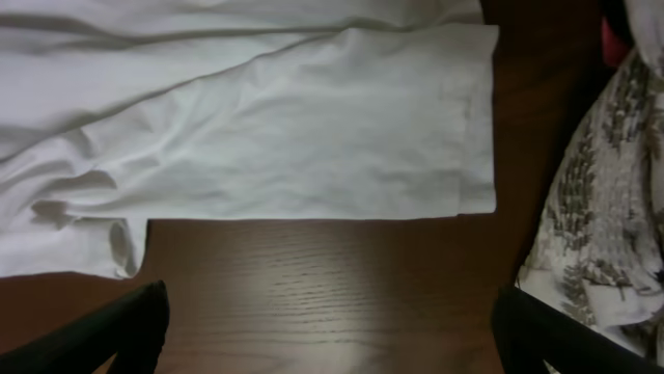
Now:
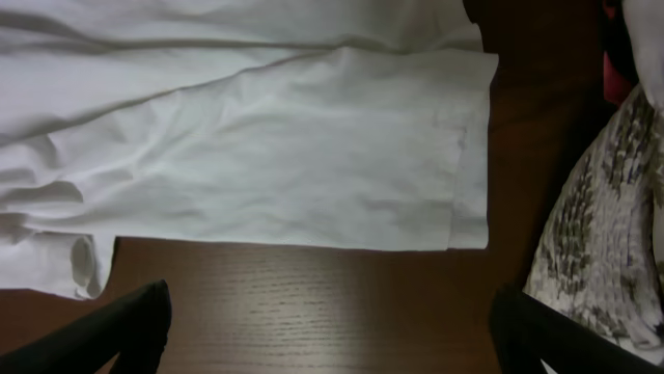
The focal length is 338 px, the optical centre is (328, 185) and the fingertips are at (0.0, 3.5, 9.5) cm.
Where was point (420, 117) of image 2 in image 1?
[425, 91]
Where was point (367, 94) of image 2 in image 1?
[374, 72]
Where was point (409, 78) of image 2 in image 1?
[413, 54]
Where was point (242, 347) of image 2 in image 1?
[268, 317]
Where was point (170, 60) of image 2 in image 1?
[189, 51]
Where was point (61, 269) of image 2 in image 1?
[101, 251]
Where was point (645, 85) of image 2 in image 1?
[640, 46]
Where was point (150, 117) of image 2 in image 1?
[173, 106]
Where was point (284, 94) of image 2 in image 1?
[297, 76]
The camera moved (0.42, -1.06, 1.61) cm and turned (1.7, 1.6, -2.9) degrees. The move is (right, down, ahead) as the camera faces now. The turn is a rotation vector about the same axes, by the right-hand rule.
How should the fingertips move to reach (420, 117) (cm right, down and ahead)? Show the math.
Same point in image 1: (425, 91)
Lens distortion: small
With the camera's turn undone = (425, 91) rotated by (-1.7, -1.6, 2.9) degrees = (418, 107)
Parallax in y = 107 - 117 = -10 px
Pixels from centre = 107 - 185 = -78 px
Depth = (focal length × move down - pixels from centre × move ahead) / parallax = (338 × (-1.06) - (-78) × 1.61) / (-10) = (-358.28 - (-125.58)) / (-10) = -232.7 / (-10) = 23.3 cm
Right of the camera = (x - centre x) × depth / focal length = (420 - 328) × 23.3 / 338 = 6.3 cm
Down from the camera = (y - centre y) × depth / focal length = (117 - 185) × 23.3 / 338 = -4.7 cm
From the fingertips = (right, down, depth) - fingertips = (6.3, -4.7, 23.3) - (0.0, 3.5, 9.5) = (6.3, -8.2, 13.8) cm
Between the fingers? no
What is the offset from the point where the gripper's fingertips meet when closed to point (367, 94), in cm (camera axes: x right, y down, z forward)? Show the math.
Same point in image 1: (374, 72)
Lens distortion: small
With the camera's turn undone = (374, 72) rotated by (-1.7, -1.6, 2.9) degrees = (369, 86)
Parallax in y = 86 - 94 = -8 px, too small to triangulate
Depth ≈ 23.3 cm
Right of the camera = (x - centre x) × depth / focal length = (367 - 328) × 23.3 / 338 = 2.7 cm
Down from the camera = (y - centre y) × depth / focal length = (94 - 185) × 23.3 / 338 = -6.3 cm
From the fingertips = (right, down, depth) - fingertips = (2.7, -6.3, 23.3) - (0.0, 3.5, 9.5) = (2.7, -9.8, 13.8) cm
Between the fingers? no
